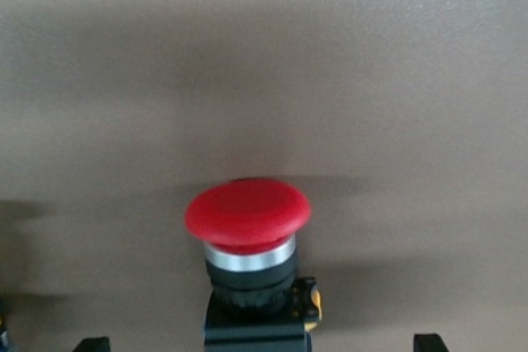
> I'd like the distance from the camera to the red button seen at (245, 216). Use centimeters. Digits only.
16.1
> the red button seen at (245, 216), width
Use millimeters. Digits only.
39
